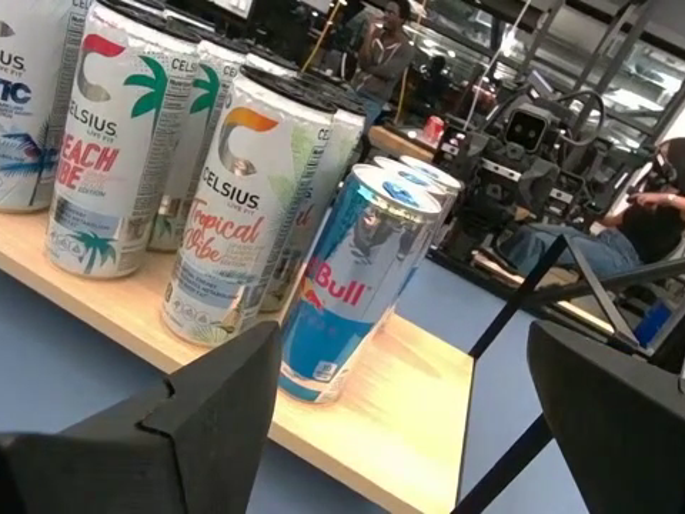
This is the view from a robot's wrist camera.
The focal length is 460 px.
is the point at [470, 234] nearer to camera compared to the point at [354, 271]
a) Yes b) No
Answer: b
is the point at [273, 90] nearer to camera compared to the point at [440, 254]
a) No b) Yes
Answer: b
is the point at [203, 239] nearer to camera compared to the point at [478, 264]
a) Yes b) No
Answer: a
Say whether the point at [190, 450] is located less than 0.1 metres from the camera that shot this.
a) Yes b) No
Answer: a
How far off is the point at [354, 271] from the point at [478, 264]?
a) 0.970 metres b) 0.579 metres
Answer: b
